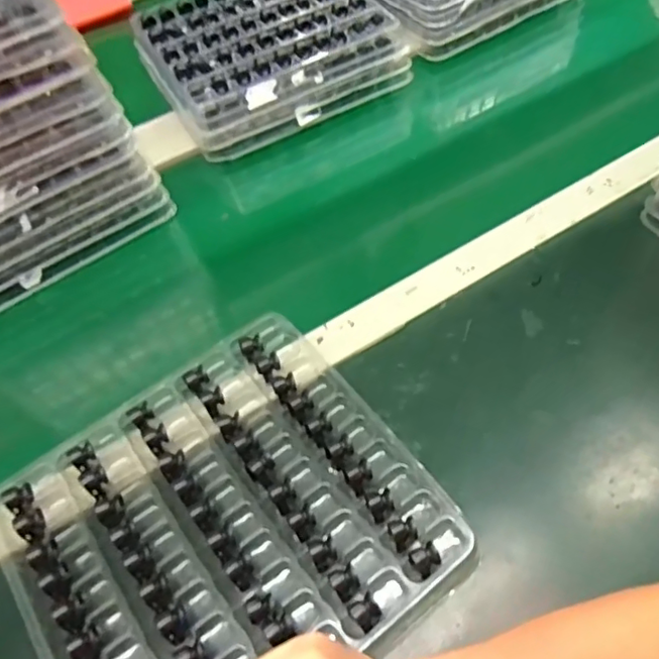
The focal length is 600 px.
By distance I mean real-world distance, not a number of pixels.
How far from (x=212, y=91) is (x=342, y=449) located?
432 millimetres

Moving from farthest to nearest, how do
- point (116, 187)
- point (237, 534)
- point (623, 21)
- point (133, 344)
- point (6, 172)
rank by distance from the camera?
point (623, 21)
point (133, 344)
point (116, 187)
point (6, 172)
point (237, 534)

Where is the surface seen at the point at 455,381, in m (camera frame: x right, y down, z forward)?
(0.108, 0.045, 0.492)

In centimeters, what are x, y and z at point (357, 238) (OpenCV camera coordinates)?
(4.5, -12.9, 85.5)

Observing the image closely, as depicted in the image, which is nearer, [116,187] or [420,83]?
[116,187]

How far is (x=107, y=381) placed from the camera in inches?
30.42

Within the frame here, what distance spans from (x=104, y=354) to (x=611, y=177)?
58.7cm

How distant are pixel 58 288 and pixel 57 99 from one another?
7.13 inches

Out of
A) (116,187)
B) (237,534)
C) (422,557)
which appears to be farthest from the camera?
(116,187)

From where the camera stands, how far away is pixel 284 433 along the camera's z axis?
44.4cm

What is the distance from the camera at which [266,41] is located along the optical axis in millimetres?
692

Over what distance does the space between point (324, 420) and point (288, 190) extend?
38.6 cm

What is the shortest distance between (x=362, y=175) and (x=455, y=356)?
378 millimetres

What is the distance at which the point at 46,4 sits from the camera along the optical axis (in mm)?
484

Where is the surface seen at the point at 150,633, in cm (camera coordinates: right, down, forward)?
(-10.8, 18.8, 38.4)

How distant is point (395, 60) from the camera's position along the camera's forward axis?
0.690 m

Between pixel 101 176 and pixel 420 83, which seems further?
pixel 420 83

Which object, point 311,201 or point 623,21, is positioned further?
point 623,21

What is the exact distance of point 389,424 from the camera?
17.97 inches

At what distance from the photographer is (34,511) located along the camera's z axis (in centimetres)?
44.4

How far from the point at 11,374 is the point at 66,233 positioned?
7.37 inches

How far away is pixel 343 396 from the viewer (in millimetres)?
455

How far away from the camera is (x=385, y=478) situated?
0.411 meters
